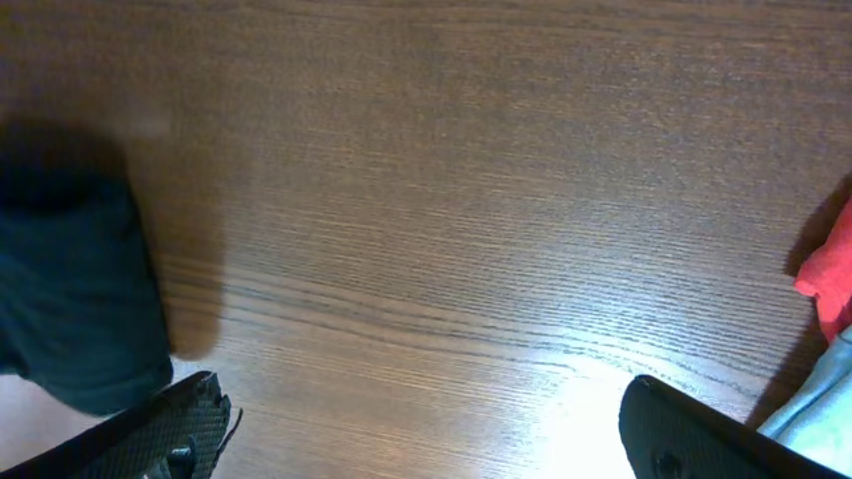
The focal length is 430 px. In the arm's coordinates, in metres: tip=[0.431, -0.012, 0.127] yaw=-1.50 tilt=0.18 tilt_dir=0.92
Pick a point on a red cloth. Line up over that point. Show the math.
Red cloth: at (830, 278)
Spot straight below the gripper: (459, 227)
Offset right in the image ≈ 0.168 m
Offset up in the image ≈ -0.012 m
Image right, in the arm's axes = (cos(yaw), sin(yaw)) = (cos(-1.50), sin(-1.50)) = (0.071, -0.997)
Image up, in the arm's axes = (-sin(yaw), cos(yaw)) = (0.997, 0.071)
Move = offset right × image right + offset up × image up = 0.168 × (0.071, -0.997) + (-0.012) × (0.997, 0.071) = (0.000, -0.168) m
Goal = tip + move = (0.431, -0.012) + (0.000, -0.168) = (0.431, -0.180) m
Distance to move = √(0.000² + (-0.168)²) = 0.168 m
Lined up to begin with (within 0.02 m)? 0.168 ≥ 0.02, so no
